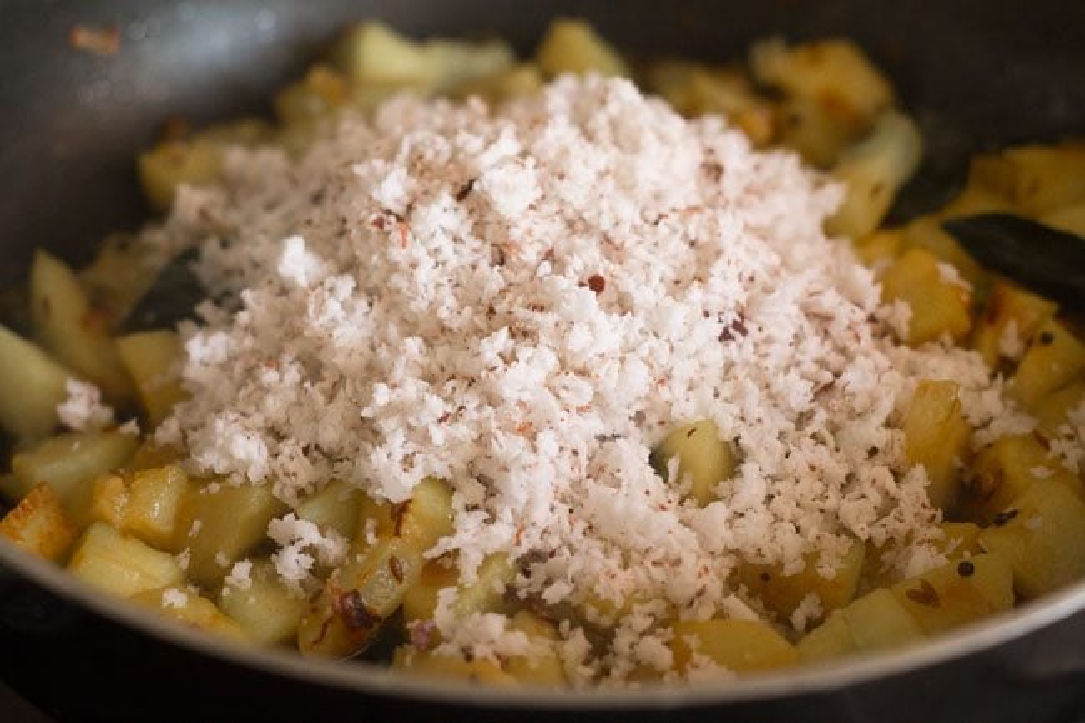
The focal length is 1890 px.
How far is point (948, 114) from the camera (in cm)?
33.3
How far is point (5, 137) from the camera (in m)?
0.315
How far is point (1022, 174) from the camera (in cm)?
32.0
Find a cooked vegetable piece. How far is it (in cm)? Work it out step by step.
Location: (74, 326)
Edges: (34, 256), (121, 399)
Size in the image = √((121 - 34)² + (399 - 256)²) = 167 px
Physical size ≈ 2.7 cm
Distance from the camera = focal length · physical size / size in the image = 1890 · 2.7 / 167 = 30.6 cm
